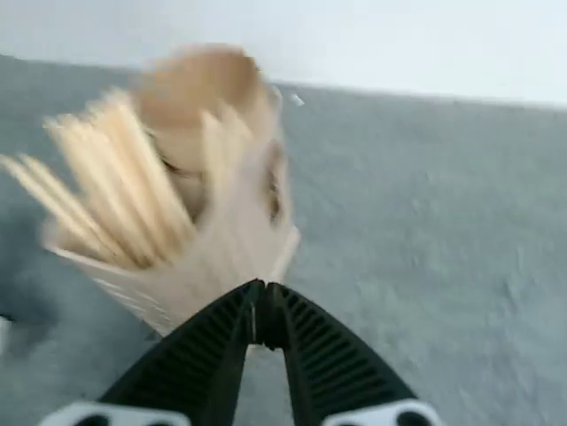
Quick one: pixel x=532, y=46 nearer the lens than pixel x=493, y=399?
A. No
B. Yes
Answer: A. No
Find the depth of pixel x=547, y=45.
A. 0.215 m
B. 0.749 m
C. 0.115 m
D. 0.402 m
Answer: D. 0.402 m
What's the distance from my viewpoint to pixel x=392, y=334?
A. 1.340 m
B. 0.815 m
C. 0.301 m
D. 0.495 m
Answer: C. 0.301 m
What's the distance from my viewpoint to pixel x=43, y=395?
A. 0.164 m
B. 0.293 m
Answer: B. 0.293 m
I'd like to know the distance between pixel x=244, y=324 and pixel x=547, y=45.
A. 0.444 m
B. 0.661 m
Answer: A. 0.444 m
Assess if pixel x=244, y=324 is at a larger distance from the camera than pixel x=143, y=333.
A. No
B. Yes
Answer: A. No
